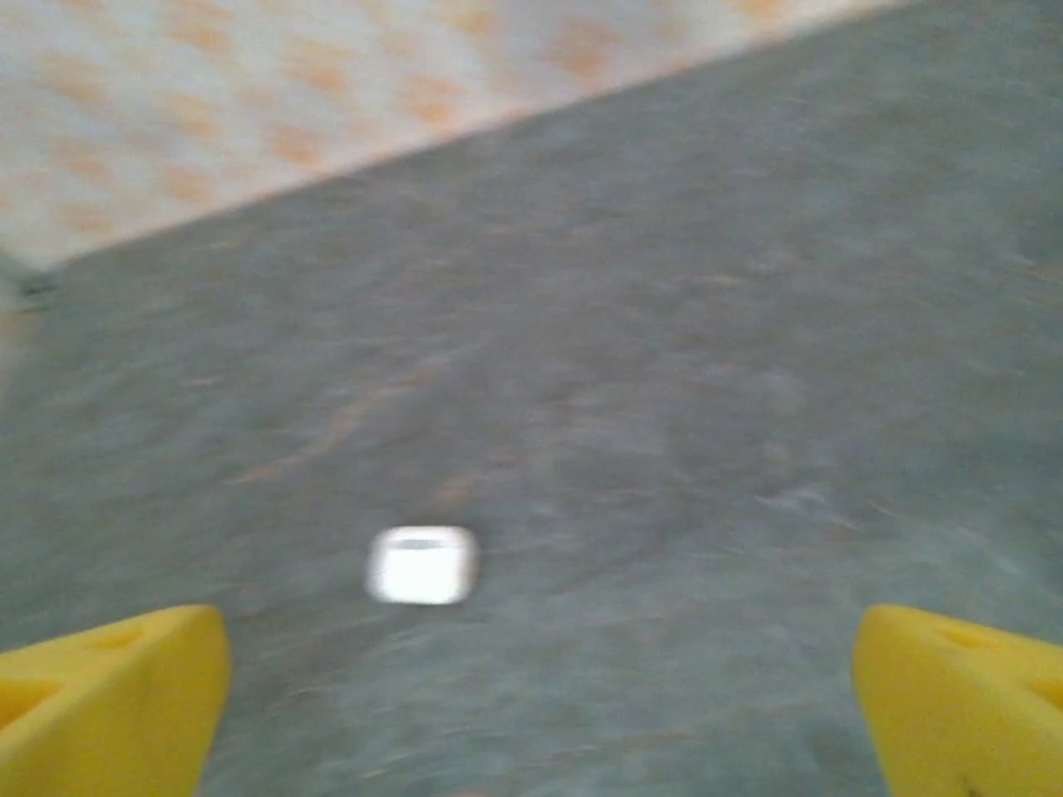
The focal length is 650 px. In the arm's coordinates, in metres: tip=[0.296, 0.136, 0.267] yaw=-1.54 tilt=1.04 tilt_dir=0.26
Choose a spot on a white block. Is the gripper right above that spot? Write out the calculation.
White block: at (422, 565)
Spot straight below the gripper: (742, 733)
Gap right in the image ≈ -0.162 m
Gap up in the image ≈ 0.089 m
Image right, in the arm's axes = (cos(yaw), sin(yaw)) = (cos(-1.54), sin(-1.54)) = (0.031, -1.000)
Image up, in the arm's axes = (-sin(yaw), cos(yaw)) = (1.000, 0.031)
Move = gap right * image right + gap up * image up = -0.162 * (0.031, -1.000) + 0.089 * (1.000, 0.031) = (0.084, 0.165) m
Goal = tip + move = (0.296, 0.136) + (0.084, 0.165) = (0.380, 0.301) m
Distance to move = sqrt(0.084^2 + 0.165^2) = 0.185 m
Lined up (within 0.02 m)? 0.185 >= 0.02, so no
